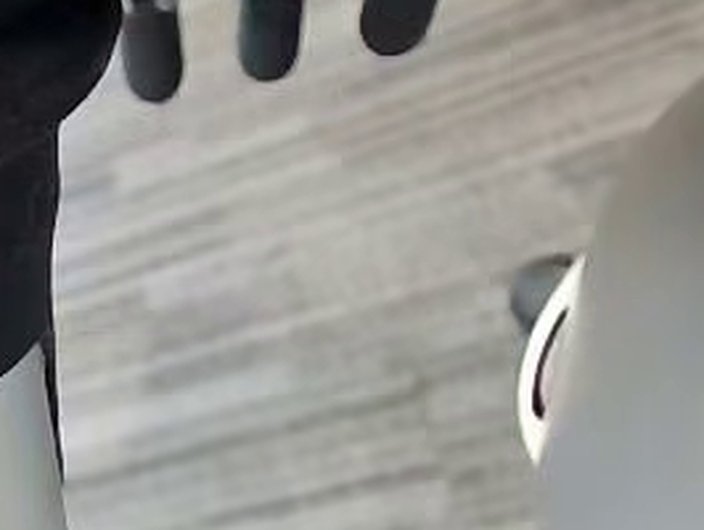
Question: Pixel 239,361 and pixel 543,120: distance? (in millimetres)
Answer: 267mm.

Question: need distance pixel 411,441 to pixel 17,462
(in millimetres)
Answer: 492mm.

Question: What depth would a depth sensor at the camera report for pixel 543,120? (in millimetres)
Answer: 558mm.

